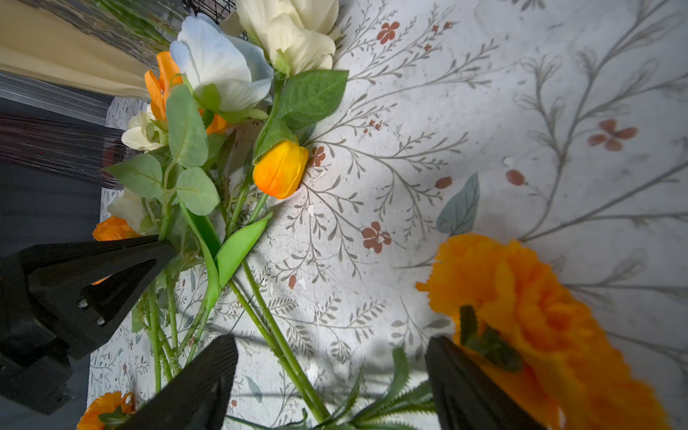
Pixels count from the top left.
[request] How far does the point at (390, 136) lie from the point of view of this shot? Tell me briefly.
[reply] The point at (390, 136) sits 154 millimetres from the camera.
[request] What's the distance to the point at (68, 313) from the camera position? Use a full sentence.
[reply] The camera is separated from the point at (68, 313) by 149 millimetres.
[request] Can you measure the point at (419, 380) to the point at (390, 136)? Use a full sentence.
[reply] The point at (419, 380) and the point at (390, 136) sit about 133 millimetres from each other.
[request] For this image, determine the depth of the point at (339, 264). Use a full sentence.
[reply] The point at (339, 264) lies at roughly 169 millimetres from the camera.
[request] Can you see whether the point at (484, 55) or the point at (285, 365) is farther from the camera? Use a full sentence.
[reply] Between the point at (484, 55) and the point at (285, 365), the object deeper in the scene is the point at (285, 365).
